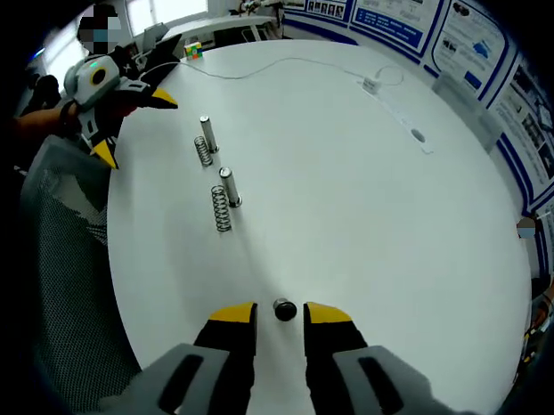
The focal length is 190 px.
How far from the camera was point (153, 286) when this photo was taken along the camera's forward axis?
0.163 metres

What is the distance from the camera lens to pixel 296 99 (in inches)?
12.31

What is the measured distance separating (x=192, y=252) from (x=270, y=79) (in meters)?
0.380

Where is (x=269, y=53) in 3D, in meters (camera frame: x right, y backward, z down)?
(-0.027, -0.448, -0.488)

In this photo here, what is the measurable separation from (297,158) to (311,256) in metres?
0.130

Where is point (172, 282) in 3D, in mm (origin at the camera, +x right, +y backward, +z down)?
(-112, -167, 79)

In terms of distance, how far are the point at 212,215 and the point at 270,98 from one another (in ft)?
0.805

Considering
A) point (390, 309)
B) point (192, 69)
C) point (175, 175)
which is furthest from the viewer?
point (192, 69)

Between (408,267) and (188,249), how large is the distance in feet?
0.853

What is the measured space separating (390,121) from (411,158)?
0.329 ft

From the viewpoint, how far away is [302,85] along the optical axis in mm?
343

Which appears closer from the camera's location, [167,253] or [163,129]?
[167,253]

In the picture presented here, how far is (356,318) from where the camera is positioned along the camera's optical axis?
158 mm

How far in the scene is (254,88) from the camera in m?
0.328

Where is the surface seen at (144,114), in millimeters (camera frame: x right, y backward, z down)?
(-292, -301, -209)

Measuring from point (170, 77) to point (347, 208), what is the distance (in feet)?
1.929

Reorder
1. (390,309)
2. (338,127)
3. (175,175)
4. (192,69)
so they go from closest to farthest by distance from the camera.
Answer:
(390,309), (175,175), (338,127), (192,69)

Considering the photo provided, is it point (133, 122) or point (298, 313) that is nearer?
point (298, 313)

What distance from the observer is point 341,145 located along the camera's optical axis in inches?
10.28

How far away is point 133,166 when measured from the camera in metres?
0.234

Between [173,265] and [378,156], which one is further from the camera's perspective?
[378,156]

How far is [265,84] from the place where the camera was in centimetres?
33.8

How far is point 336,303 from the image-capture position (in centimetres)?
16.6
